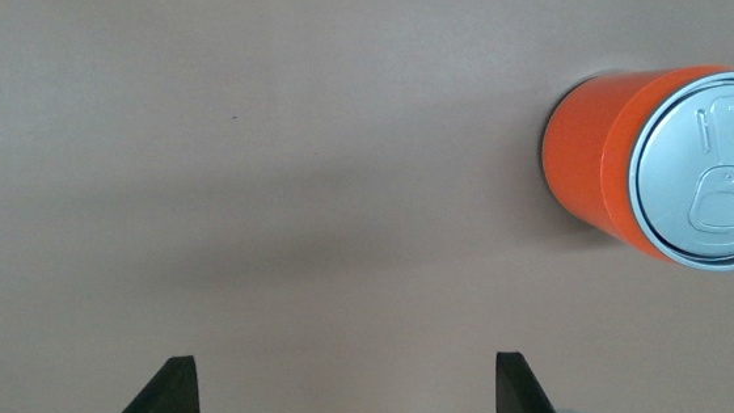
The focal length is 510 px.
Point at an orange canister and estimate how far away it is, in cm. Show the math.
Pixel: (675, 160)
Edges: (669, 70), (669, 260)
Apparent size = 260 - 70 = 190 px
Actual size ~ 16.2 cm
Distance from the camera = focal length * actual size / apparent size = 510 * 16.2 / 190 = 43.5 cm
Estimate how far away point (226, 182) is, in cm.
62.0
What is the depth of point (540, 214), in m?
0.63
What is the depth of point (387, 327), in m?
0.65
